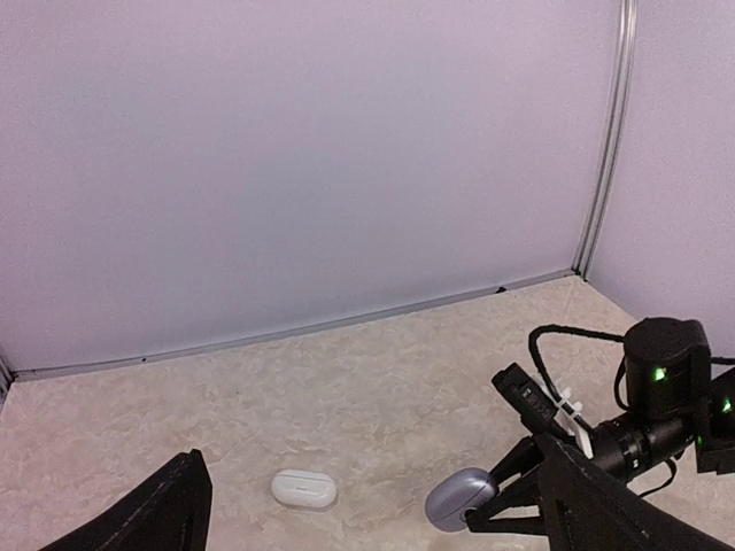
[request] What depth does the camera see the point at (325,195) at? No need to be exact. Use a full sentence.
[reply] The point at (325,195) appears at a camera distance of 0.57 m.
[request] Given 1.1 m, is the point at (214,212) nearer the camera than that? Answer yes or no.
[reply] yes
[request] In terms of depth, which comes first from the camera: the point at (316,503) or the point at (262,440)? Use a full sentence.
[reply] Comparing the point at (316,503) and the point at (262,440), the smaller distance from the camera belongs to the point at (316,503).
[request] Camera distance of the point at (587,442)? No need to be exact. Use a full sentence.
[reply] Relative to the camera, the point at (587,442) sits at a depth of 0.26 m.
